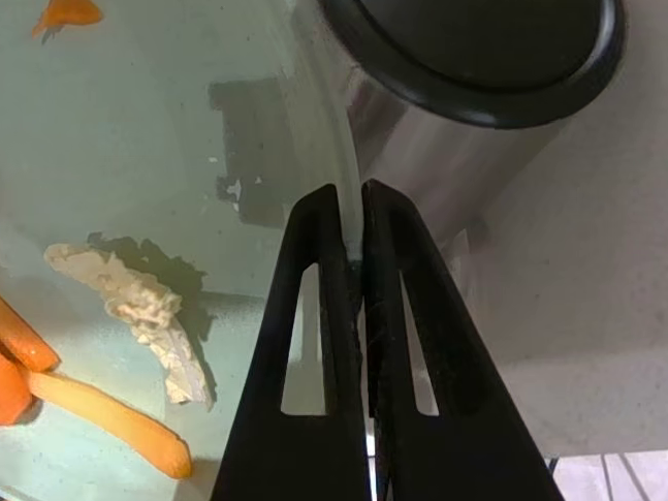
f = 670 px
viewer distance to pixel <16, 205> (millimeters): 181
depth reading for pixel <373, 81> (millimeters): 350
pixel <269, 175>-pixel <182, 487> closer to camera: pixel <269, 175>
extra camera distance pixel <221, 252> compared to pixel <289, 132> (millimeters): 22
